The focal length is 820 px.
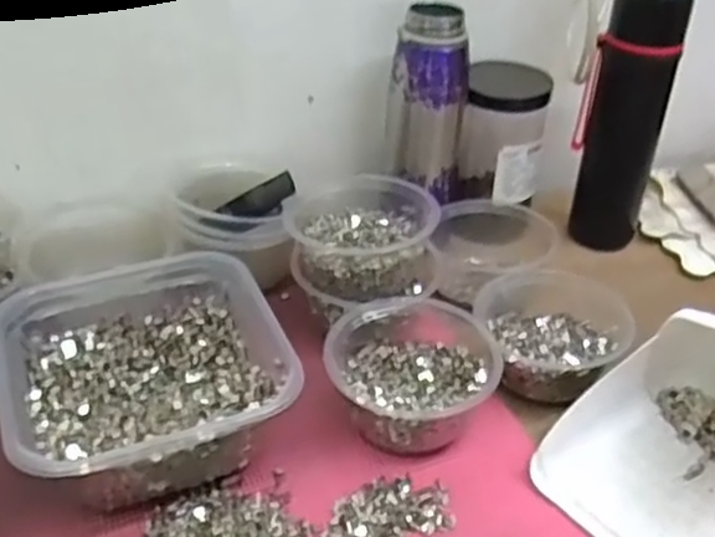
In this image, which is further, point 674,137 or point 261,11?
point 674,137

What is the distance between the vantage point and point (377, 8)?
0.712m

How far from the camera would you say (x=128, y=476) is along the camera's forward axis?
482 millimetres

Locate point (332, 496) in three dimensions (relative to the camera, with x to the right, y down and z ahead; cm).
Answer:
(-1.6, 14.4, 51.9)

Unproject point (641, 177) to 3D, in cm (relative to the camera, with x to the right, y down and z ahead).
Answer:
(26.2, -8.4, 74.6)

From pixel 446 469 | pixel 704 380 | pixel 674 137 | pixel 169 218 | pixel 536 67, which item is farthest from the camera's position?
pixel 674 137

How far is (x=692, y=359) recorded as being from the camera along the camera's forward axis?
0.594 meters

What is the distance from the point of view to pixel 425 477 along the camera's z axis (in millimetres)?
531

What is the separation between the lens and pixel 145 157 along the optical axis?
0.692 meters

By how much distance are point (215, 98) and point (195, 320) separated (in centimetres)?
20.5

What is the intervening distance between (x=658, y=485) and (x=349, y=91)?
16.24 inches

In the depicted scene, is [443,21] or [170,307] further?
[443,21]

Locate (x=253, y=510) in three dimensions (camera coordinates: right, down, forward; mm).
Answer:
(-62, 145, 492)

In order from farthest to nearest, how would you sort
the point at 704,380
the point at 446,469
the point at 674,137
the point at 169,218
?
the point at 674,137 > the point at 169,218 > the point at 704,380 > the point at 446,469

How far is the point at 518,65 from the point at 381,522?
44.6 cm

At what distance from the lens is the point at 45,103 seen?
0.649 meters

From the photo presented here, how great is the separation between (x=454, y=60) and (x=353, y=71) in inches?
4.01

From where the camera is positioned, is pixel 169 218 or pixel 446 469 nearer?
pixel 446 469

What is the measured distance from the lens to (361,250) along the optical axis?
23.40 inches

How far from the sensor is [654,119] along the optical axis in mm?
712

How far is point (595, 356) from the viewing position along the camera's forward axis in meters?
0.581

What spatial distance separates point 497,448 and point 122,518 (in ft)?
0.805

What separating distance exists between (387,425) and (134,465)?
156mm
